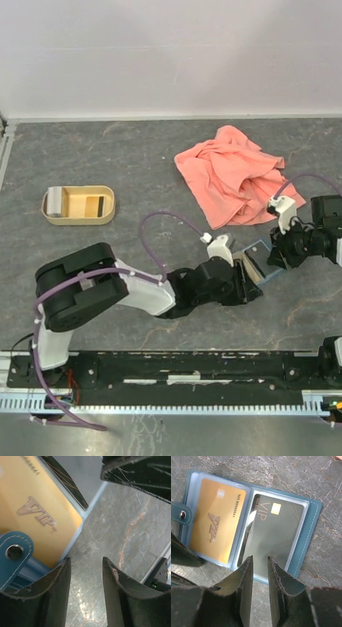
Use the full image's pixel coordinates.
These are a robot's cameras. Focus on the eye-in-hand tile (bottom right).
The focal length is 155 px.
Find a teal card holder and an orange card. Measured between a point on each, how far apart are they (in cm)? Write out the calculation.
Teal card holder: pixel (311, 523), depth ≈ 16.1 cm
Orange card: pixel (214, 523), depth ≈ 17.4 cm
Gap across the image ≈ 10.5 cm
Depth gap = 17.4 - 16.1 = 1.3 cm
Distance = √(gap across the image² + depth gap²) = √(10.5² + 1.3²) = 10.6 cm
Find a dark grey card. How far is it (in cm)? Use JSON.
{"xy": [275, 534], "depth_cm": 16.8}
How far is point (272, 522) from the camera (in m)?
0.167
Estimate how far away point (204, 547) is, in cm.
18.3
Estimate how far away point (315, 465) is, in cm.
15.2
